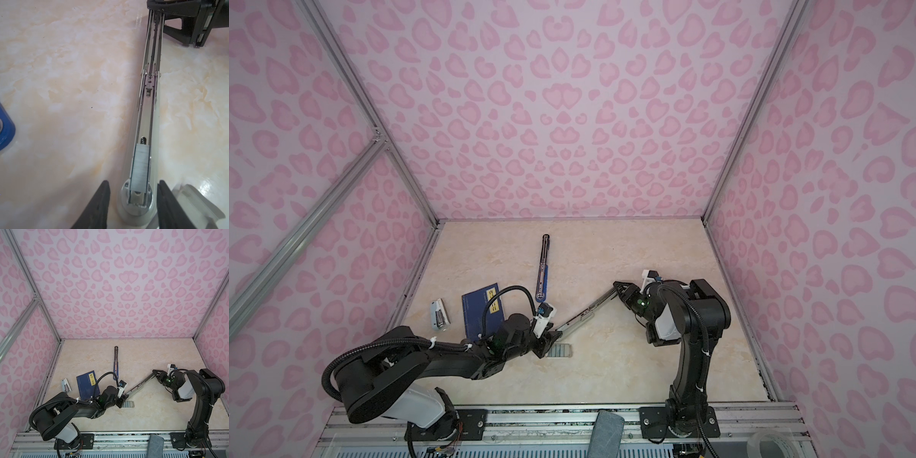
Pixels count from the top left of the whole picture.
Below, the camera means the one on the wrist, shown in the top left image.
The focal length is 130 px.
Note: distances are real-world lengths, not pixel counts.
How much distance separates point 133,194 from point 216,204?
9.1 cm

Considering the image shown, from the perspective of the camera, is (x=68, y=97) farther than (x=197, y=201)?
Yes

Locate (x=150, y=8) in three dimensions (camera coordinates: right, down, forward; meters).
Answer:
(0.058, -0.159, 0.198)

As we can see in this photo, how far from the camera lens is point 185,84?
0.608 ft

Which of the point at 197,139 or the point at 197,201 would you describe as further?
the point at 197,139

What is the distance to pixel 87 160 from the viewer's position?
5.42 inches

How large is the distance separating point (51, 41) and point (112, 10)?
0.480 feet

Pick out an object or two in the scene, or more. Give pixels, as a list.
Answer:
- open stapler (149,103)

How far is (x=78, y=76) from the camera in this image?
0.189 metres

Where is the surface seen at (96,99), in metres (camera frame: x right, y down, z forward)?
(-0.021, -0.018, 0.172)

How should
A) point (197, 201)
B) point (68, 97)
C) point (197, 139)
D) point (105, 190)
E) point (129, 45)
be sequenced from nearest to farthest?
point (105, 190)
point (197, 201)
point (197, 139)
point (68, 97)
point (129, 45)

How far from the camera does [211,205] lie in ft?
0.376

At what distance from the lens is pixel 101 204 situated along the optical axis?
0.238 ft

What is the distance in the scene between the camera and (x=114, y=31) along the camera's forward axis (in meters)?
0.242

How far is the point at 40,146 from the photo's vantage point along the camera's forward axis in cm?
14.5

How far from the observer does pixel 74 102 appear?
170 mm

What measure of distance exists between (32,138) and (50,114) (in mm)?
30

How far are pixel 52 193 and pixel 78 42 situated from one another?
203 millimetres
